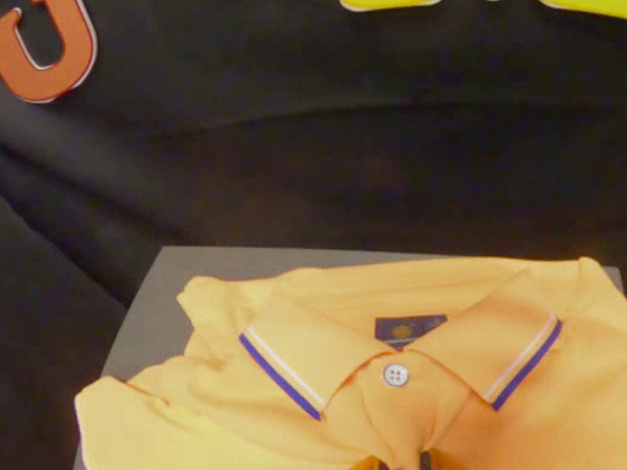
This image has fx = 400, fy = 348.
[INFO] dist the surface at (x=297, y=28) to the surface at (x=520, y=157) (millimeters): 367
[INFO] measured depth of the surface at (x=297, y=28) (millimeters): 406
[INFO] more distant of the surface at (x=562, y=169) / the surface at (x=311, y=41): surface at (x=562, y=169)
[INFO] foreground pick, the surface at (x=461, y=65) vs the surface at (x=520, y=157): surface at (x=461, y=65)
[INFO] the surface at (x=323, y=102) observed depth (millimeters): 503
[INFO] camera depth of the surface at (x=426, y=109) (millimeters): 480
